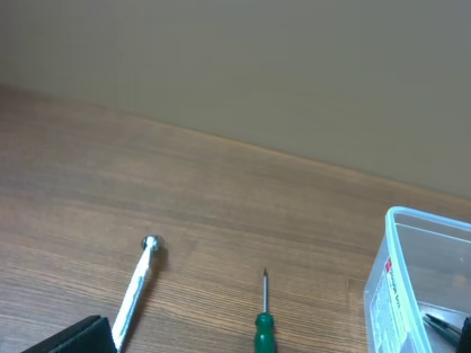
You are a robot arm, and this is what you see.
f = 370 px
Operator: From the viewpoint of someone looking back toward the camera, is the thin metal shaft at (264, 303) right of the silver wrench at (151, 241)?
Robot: No.
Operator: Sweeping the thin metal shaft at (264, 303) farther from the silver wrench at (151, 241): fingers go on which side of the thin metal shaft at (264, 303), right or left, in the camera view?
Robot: Left.
